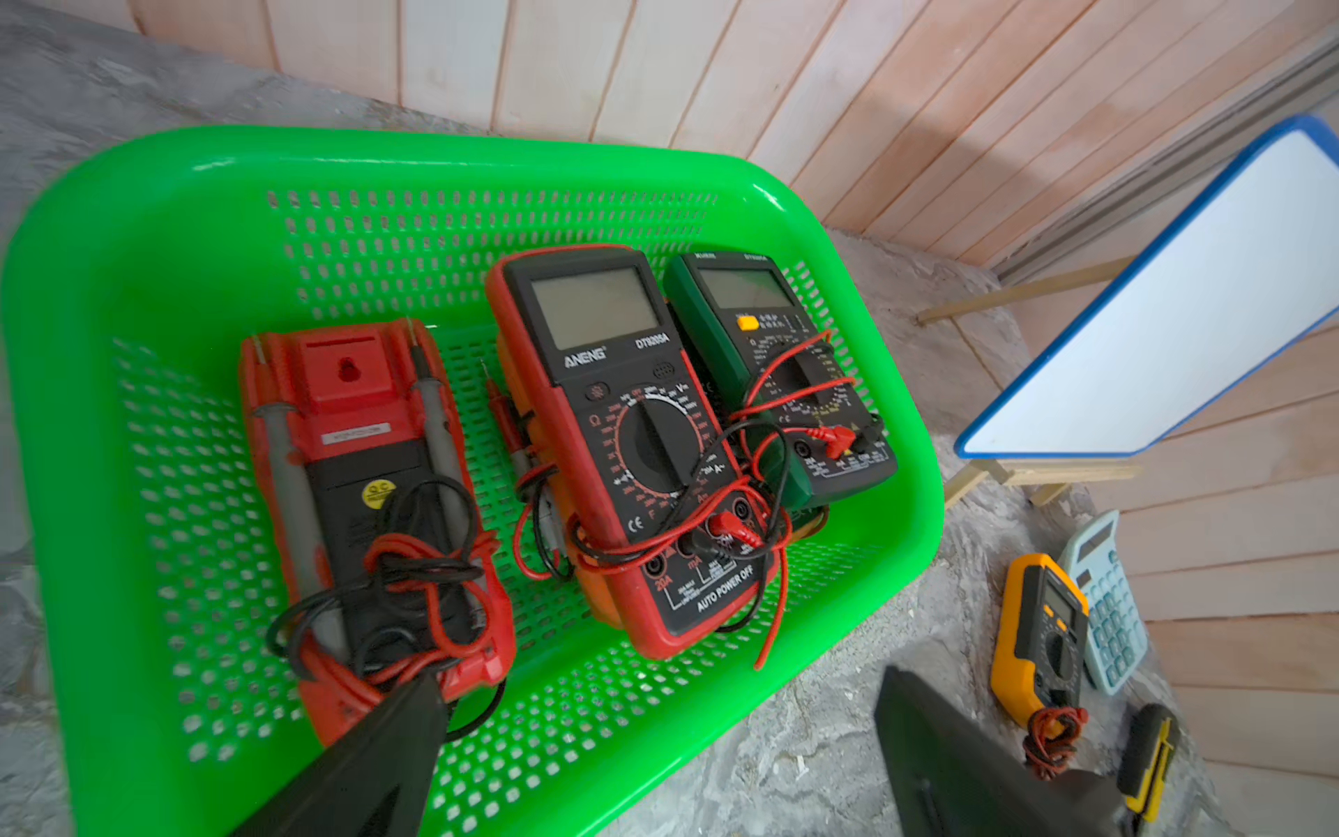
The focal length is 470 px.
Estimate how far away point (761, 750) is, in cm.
28.4
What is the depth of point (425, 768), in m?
0.083
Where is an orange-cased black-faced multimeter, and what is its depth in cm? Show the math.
Pixel: (597, 370)
Edge pixels: (562, 247), (704, 636)
Span in pixels = √((704 - 562)² + (636 - 247)²) = 414 px
Physical span ≈ 18.0 cm
Distance from the camera = focal length × physical span / span in pixels = 470 × 18.0 / 414 = 20.4 cm
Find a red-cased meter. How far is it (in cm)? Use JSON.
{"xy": [351, 405], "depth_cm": 19.9}
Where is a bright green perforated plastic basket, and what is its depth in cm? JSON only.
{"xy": [211, 236], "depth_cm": 18.0}
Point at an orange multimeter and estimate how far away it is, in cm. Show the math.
Pixel: (1043, 620)
Edge pixels: (1031, 717), (1051, 559)
Span in pixels = √((1051 - 1031)² + (717 - 559)²) = 159 px
Physical span ≈ 13.9 cm
Distance from the camera = focal length × physical span / span in pixels = 470 × 13.9 / 159 = 41.1 cm
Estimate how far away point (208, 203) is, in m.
0.175
